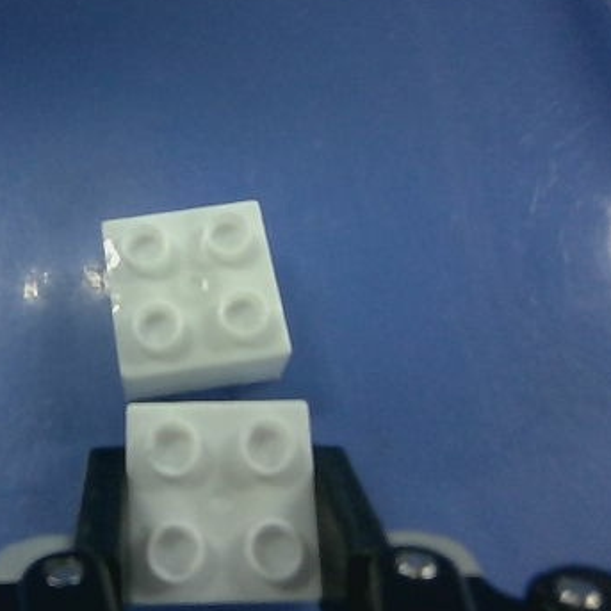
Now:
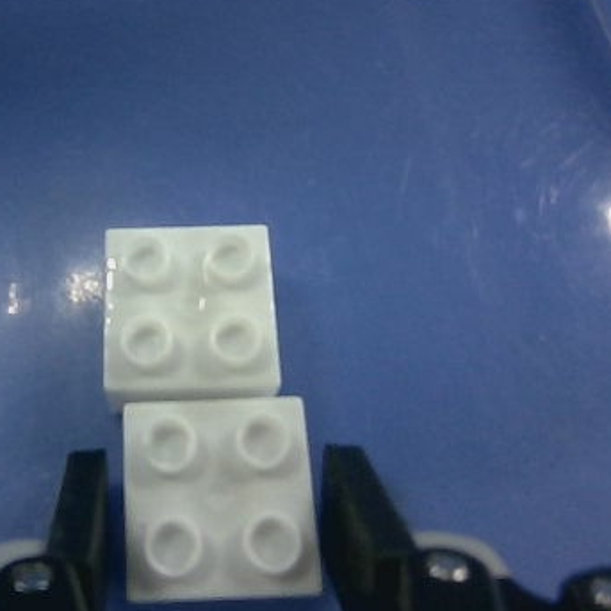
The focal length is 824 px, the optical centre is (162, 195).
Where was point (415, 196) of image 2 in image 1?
[418, 161]
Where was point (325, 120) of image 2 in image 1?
[334, 85]
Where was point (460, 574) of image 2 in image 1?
on the gripper
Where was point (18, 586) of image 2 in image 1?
on the gripper
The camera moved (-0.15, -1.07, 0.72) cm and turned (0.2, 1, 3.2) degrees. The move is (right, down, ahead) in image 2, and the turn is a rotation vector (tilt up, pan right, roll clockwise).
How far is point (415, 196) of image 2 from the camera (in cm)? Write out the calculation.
In image 1: (418, 161)
Lens distortion: small
Without the rotation = (418, 161) rotated by (-0.2, -1, -3.2) degrees = (400, 150)
Shift in y = 150 - 196 = -46 px
Pixels from centre = 150 - 195 = -45 px
Depth = (focal length × move down - pixels from centre × move ahead) / shift = (824 × (-1.07) - (-45) × 0.72) / (-46) = (-881.68 - (-32.4)) / (-46) = -849.28 / (-46) = 18.5 cm
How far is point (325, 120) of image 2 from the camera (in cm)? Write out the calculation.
In image 1: (334, 85)
Lens distortion: small
Without the rotation = (334, 85) rotated by (-0.2, -1, -3.2) degrees = (313, 79)
Shift in y = 79 - 120 = -41 px
Pixels from centre = 79 - 195 = -116 px
Depth = (focal length × move down - pixels from centre × move ahead) / shift = (824 × (-1.07) - (-116) × 0.72) / (-41) = (-881.68 - (-83.52)) / (-41) = -798.16 / (-41) = 19.5 cm
